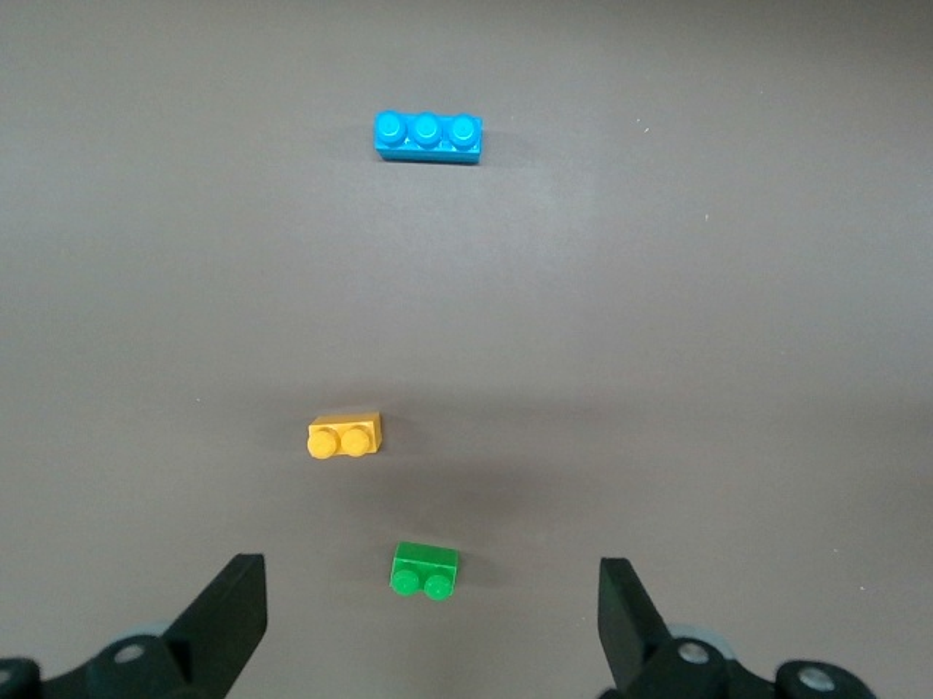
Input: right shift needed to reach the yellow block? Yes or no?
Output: no
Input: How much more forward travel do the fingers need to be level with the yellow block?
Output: 36.1 cm
